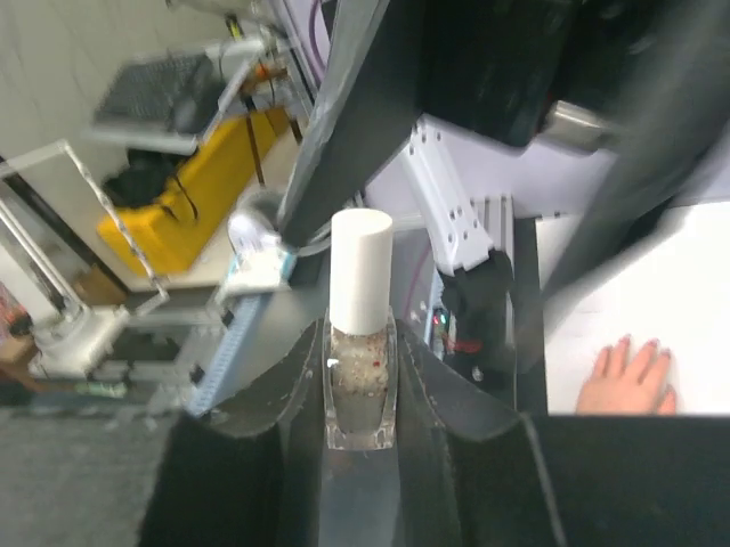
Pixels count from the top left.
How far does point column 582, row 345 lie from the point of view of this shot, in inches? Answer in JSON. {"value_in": 22.6}
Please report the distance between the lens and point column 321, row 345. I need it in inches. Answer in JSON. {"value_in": 4.7}
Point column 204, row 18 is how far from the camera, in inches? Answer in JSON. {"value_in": 111.1}
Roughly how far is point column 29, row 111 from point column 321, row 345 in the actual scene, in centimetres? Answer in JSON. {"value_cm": 263.3}
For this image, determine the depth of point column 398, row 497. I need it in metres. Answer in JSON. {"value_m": 0.507}
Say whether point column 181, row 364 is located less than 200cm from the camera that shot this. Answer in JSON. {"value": true}
